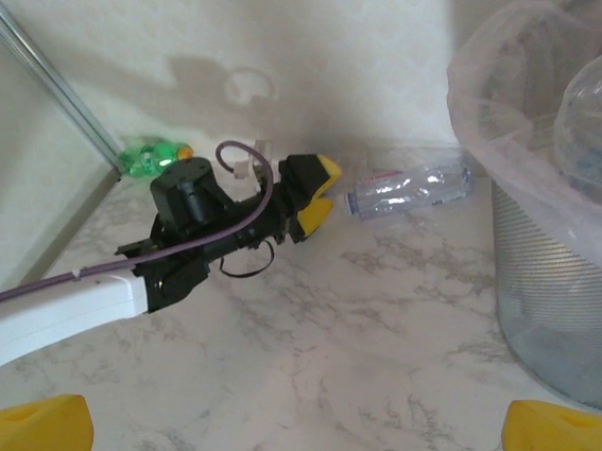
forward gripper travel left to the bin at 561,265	169 millimetres.
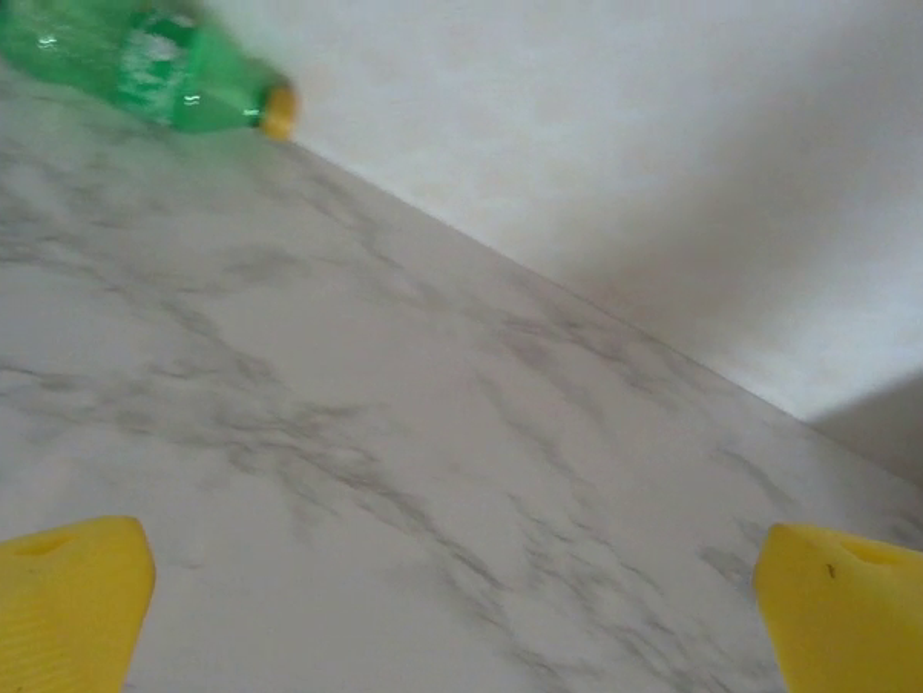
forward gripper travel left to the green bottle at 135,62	286 millimetres.
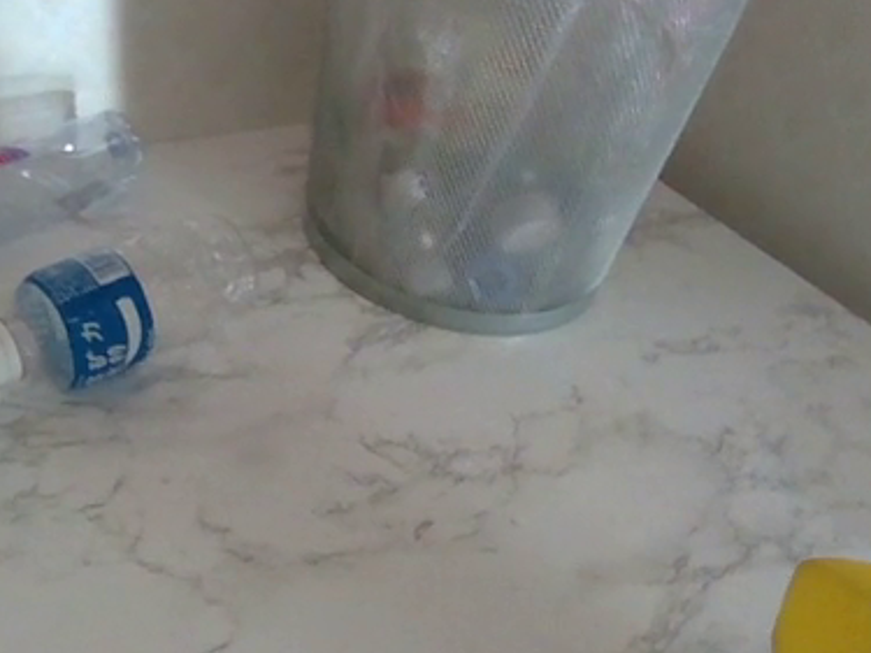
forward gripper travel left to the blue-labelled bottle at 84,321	316 millimetres.
